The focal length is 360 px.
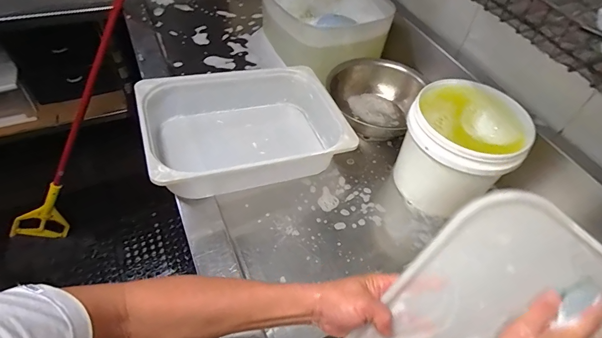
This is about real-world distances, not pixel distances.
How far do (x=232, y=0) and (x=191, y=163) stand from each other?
0.780 metres

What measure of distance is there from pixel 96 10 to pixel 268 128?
0.688 meters

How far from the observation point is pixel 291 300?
42.9cm

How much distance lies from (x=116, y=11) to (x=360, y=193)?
92.6 cm

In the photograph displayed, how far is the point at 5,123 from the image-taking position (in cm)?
128.2

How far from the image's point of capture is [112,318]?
371 millimetres

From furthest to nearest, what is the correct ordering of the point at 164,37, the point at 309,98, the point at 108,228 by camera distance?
the point at 108,228 > the point at 164,37 > the point at 309,98

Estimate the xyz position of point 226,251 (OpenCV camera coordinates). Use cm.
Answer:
(-13.6, 15.0, 64.4)

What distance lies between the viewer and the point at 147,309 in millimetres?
389

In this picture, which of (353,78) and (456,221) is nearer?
(456,221)

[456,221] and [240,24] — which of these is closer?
[456,221]

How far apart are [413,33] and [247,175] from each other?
671 millimetres

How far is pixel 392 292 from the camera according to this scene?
1.408 ft

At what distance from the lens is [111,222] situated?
4.841 feet

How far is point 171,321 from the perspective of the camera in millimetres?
400

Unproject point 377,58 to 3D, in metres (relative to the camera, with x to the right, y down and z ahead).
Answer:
(0.205, -0.299, 0.959)

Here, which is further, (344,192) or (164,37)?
(164,37)

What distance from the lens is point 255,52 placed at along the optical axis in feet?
3.450

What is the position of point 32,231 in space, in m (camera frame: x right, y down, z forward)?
(-1.021, 0.238, 1.355)

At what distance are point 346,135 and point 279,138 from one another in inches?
6.76

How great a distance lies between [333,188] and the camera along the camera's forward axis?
0.775 m

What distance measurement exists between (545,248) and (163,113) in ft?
2.433

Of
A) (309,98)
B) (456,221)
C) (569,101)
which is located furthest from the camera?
(309,98)
